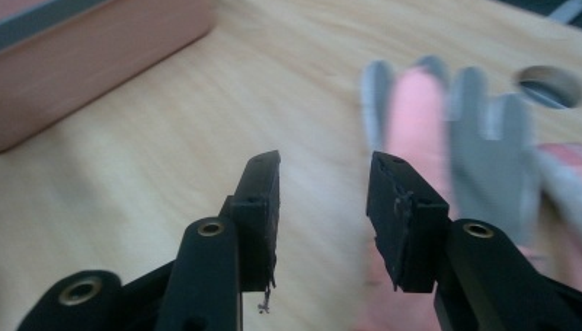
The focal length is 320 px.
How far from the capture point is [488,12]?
1.024 ft

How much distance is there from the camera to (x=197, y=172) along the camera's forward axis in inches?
9.37

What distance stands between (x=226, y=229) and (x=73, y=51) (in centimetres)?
26.1

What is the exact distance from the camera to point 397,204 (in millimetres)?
79

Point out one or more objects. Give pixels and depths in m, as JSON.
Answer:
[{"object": "blurred grey-and-pink glove", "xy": [488, 136], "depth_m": 0.193}]

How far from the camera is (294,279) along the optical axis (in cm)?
18.9

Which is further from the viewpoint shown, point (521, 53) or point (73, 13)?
point (521, 53)

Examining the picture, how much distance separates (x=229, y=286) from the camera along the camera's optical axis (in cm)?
5.6

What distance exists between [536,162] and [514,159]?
10 millimetres

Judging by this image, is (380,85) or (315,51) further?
(315,51)

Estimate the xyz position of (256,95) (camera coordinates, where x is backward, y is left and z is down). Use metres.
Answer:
(-0.277, 0.030, -0.061)

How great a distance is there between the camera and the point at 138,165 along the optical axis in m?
0.247

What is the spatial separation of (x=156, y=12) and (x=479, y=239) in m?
0.305

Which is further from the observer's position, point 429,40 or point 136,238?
point 429,40

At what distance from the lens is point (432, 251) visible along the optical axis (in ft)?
0.245

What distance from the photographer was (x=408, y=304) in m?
0.171

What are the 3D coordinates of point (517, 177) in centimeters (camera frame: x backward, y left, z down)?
(-17.6, -12.7, 0.7)

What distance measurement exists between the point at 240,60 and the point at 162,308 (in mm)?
283
